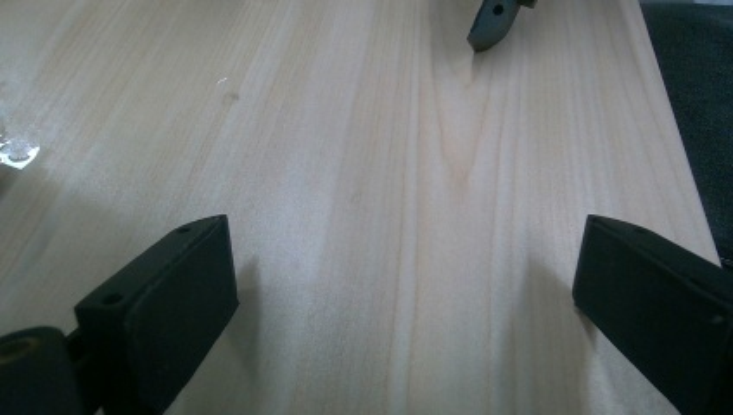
Please compare the surface at <491, 362> and the surface at <438, 45> and say which is nearer to the camera.
the surface at <491, 362>
17 cm: is the surface at <44, 182> farther than that from the camera? (Y/N)
N
Which one is more distant from the lens: the surface at <524, 97> or the surface at <337, 338>?
the surface at <524, 97>
Camera distance of the surface at <23, 168>? Use cm. Round it.
12 cm
How far does the camera sit from the surface at <365, 220>? Use cm. Round it.
11 cm
